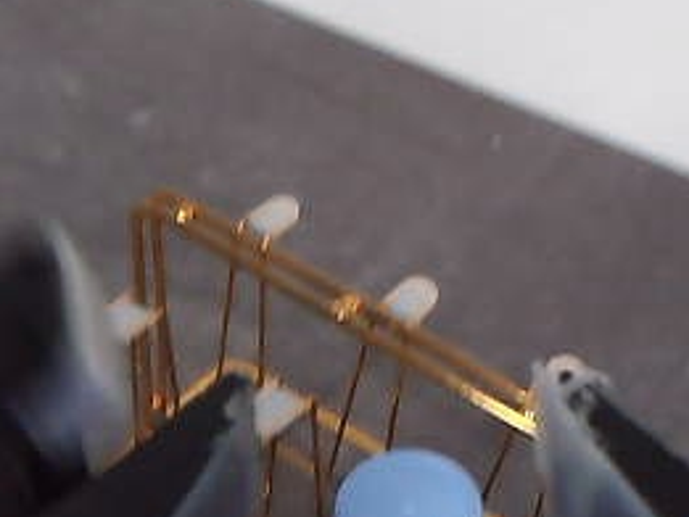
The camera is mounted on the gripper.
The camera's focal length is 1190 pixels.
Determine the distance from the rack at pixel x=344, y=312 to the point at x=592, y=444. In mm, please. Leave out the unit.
381

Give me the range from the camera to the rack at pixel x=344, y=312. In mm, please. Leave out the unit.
491

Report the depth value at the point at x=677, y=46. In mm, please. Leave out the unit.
808

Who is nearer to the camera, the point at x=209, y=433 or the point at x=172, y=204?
point at x=209, y=433

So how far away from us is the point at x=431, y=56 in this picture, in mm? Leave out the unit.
923

